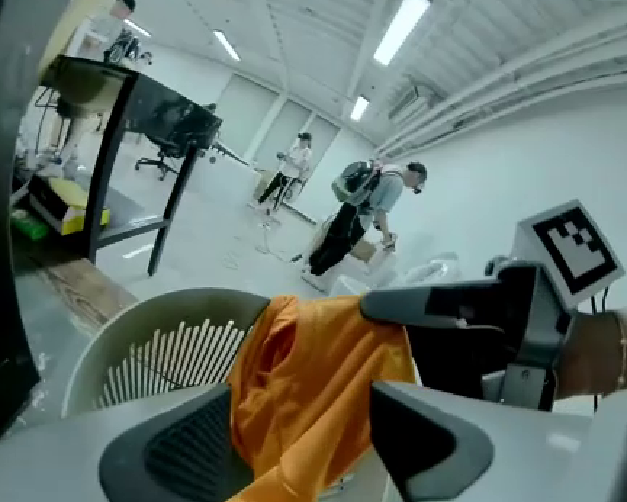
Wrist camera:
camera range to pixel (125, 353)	6.9 inches
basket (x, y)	(140, 334)
